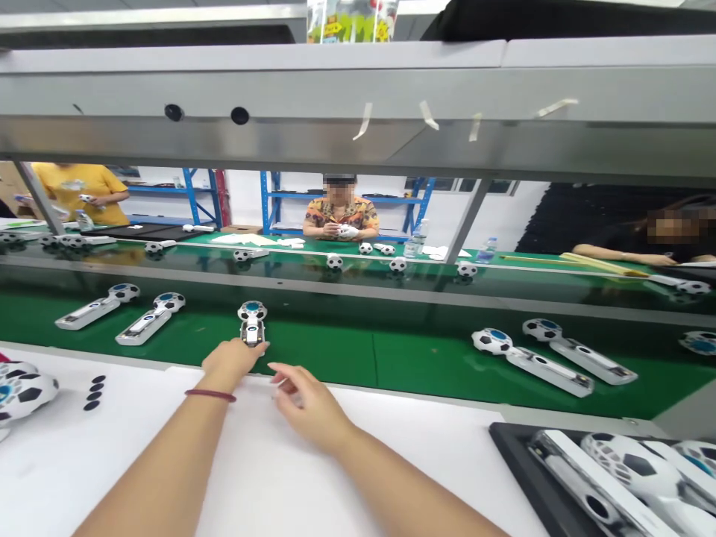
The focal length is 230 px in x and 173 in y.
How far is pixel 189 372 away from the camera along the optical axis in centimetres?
35.1

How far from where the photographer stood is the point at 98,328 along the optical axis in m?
0.416

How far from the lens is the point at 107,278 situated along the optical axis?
138.3cm

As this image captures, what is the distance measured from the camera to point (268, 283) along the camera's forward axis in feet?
2.421

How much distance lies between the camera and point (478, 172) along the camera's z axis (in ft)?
3.166

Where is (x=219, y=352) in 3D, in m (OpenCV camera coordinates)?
(-0.215, 0.175, 0.333)

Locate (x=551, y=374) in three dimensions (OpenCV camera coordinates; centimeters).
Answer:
(33.0, 24.5, 47.3)

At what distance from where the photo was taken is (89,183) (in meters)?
1.274

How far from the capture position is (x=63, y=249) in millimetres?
903

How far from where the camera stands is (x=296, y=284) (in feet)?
2.544

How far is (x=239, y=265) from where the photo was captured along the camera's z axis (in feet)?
3.043

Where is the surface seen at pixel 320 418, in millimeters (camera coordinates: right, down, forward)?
(-44, 229, 265)
